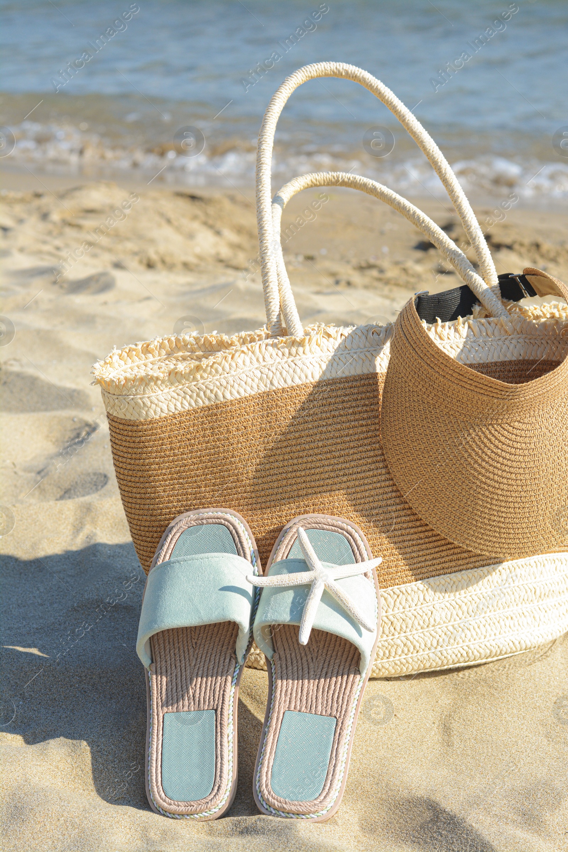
1. How long is the slide sandal seen at (195, 659) physically?
[A] 627 millimetres [B] 392 millimetres [C] 245 millimetres
C
2. open gripper how much for the mint green sandal strap seen at (326, 612)?
[A] 162 millimetres [B] 86 millimetres
B
3. Is the black elastic strap seen at (468, 299) more than 40 millimetres wide, edge to edge?
[A] Yes [B] No
B
4. In this picture, how far from the camera is the mint green sandal strap seen at (326, 612)?
[A] 1218 millimetres [B] 436 millimetres [C] 728 millimetres
C
5. Grasp planning: width of the slide sandal seen at (195, 659)?
[A] 131 millimetres [B] 83 millimetres
B
6. Find the distance between the slide sandal seen at (195, 659) and the camera.
[A] 756 millimetres [B] 367 millimetres
A
